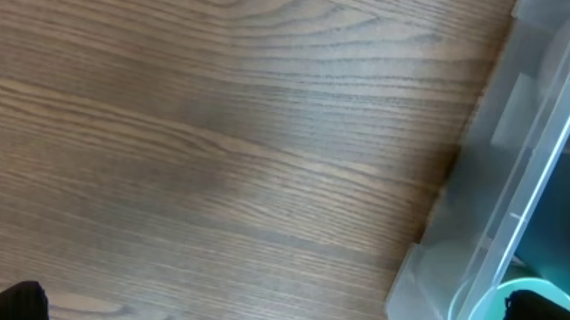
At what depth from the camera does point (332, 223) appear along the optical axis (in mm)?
399

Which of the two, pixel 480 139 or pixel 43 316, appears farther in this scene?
pixel 480 139

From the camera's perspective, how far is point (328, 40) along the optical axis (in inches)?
14.61

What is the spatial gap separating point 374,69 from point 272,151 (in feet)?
0.35

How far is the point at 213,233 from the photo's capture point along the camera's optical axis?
0.39m

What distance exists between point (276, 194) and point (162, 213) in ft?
0.31

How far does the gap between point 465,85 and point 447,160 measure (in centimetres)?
6.4

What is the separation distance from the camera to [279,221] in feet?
1.30

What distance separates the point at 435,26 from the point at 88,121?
0.952 feet

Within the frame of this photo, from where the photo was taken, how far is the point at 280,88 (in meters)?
0.38

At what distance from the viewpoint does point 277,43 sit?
36.9 cm

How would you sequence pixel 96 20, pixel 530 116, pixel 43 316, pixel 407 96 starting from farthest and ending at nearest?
pixel 407 96 > pixel 96 20 > pixel 530 116 > pixel 43 316

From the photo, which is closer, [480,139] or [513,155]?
[513,155]

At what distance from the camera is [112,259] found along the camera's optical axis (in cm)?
39.2

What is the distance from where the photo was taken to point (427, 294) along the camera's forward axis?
1.146 feet

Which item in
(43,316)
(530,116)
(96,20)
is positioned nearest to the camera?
(43,316)

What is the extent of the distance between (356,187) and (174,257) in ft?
0.54

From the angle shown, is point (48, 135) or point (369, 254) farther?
point (369, 254)

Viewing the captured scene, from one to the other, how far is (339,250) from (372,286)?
0.148 feet

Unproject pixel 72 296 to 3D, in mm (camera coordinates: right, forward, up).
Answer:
(-180, 396, -115)

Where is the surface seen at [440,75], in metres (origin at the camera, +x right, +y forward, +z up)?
(0.128, 0.382, 0.070)

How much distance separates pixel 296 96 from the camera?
37.7 cm

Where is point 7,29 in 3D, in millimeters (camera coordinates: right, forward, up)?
(-215, 353, 101)
